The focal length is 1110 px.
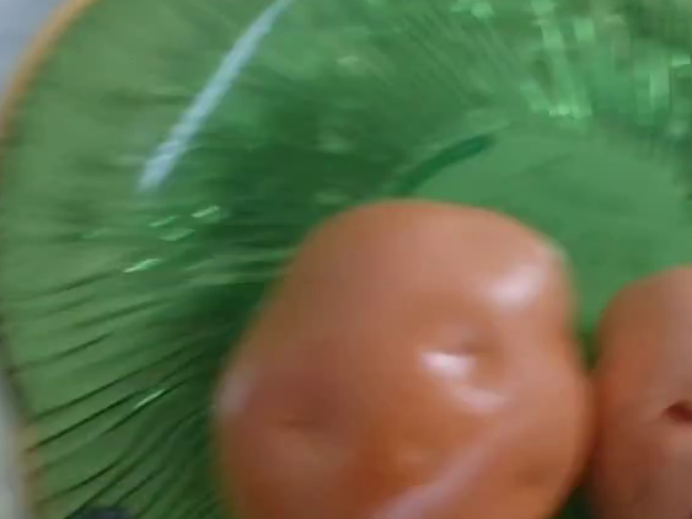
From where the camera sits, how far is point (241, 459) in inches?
8.32

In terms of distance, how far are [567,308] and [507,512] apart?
42mm

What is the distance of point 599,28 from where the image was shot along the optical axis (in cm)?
26.7

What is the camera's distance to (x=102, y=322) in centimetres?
22.6

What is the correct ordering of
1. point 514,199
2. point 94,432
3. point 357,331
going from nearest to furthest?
point 357,331, point 94,432, point 514,199

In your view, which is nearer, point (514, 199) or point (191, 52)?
point (191, 52)

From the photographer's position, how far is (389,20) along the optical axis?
0.821 ft

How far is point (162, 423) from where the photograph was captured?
0.232m

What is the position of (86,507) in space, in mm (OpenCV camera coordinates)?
(-51, 49, 219)

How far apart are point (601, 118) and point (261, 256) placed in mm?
90

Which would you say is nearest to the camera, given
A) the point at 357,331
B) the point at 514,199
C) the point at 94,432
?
the point at 357,331

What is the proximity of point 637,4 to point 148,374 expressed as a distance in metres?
0.144

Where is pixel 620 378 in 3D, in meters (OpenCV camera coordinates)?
(0.054, 0.023, 0.215)

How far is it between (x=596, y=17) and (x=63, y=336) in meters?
0.144

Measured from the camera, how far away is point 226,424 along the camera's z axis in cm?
21.6

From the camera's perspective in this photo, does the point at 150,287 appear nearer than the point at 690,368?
No

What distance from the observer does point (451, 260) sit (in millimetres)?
203

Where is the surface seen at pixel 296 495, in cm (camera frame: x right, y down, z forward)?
(-0.9, 4.3, 20.3)

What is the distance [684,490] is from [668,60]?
114 millimetres

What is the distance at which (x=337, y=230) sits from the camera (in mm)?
216

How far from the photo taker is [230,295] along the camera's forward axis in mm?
242

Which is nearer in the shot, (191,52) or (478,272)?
(478,272)

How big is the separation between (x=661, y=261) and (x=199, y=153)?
114 millimetres
